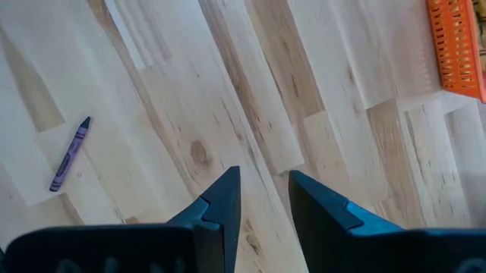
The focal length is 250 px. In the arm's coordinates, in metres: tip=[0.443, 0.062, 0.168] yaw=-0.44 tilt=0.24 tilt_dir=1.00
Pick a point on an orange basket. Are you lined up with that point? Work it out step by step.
Orange basket: at (451, 12)
Spot straight below the gripper: (251, 134)
Gap right in the picture: about 0.199 m
Gap up in the picture: about 0.126 m
Picture right, in the arm's axes = (cos(yaw), sin(yaw)) = (cos(-0.44), sin(-0.44)) = (0.905, -0.426)
Picture up, in the arm's axes = (-sin(yaw), cos(yaw)) = (0.426, 0.905)
Move = gap right * picture right + gap up * picture up = 0.199 * (0.905, -0.426) + 0.126 * (0.426, 0.905) = (0.234, 0.029) m
New position = tip + move = (0.443, 0.062) + (0.234, 0.029) = (0.677, 0.091) m
Distance to move = sqrt(0.234^2 + 0.029^2) = 0.236 m
Lined up (within 0.02 m)? 0.236 >= 0.02, so no
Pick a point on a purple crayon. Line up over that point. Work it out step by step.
Purple crayon: at (81, 132)
Spot straight below the gripper: (251, 134)
Gap right in the picture: about -0.184 m
Gap up in the picture: about 0.004 m
Picture right, in the arm's axes = (cos(yaw), sin(yaw)) = (cos(-0.44), sin(-0.44)) = (0.905, -0.426)
Picture up, in the arm's axes = (-sin(yaw), cos(yaw)) = (0.426, 0.905)
Move = gap right * picture right + gap up * picture up = -0.184 * (0.905, -0.426) + 0.004 * (0.426, 0.905) = (-0.165, 0.082) m
New position = tip + move = (0.443, 0.062) + (-0.165, 0.082) = (0.278, 0.144) m
Distance to move = sqrt((-0.165)^2 + 0.082^2) = 0.184 m
Already lined up (within 0.02 m)? 0.184 >= 0.02, so no
